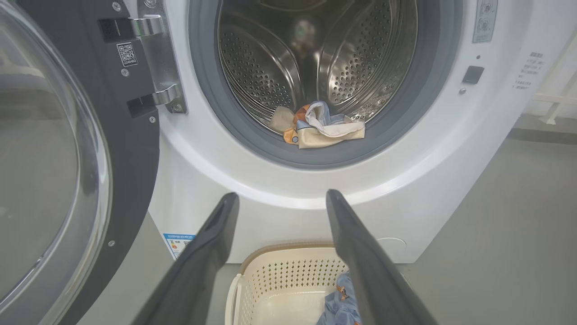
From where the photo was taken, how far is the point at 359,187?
0.391 m

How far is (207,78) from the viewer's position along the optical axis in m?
0.289

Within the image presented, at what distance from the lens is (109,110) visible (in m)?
0.206

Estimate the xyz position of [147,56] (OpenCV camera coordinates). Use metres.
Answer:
(-0.159, -0.113, 0.247)

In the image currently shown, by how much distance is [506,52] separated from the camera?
0.866ft

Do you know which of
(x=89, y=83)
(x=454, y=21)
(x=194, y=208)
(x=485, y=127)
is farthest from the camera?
(x=194, y=208)

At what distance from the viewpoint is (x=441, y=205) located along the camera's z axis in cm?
40.6

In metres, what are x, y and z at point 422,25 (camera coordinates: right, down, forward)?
(0.180, -0.174, 0.290)

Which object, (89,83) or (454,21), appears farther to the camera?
(454,21)

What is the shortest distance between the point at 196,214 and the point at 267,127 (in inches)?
8.00

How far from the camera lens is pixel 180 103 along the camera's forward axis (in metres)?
0.299

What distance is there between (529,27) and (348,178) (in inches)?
11.61

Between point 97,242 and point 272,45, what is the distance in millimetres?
552

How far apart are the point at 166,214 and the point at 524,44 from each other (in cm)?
57.4

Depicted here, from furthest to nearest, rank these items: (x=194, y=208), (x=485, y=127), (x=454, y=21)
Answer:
(x=194, y=208) → (x=485, y=127) → (x=454, y=21)

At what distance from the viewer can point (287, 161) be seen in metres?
0.362

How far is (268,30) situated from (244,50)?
9.2 cm

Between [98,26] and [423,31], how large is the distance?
366 millimetres

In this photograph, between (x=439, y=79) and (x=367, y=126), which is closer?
(x=439, y=79)

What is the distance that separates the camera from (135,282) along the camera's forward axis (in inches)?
18.48

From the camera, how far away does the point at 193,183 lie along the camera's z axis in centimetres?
35.7

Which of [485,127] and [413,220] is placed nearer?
[485,127]

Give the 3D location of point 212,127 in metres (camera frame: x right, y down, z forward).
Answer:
(-0.110, -0.042, 0.325)
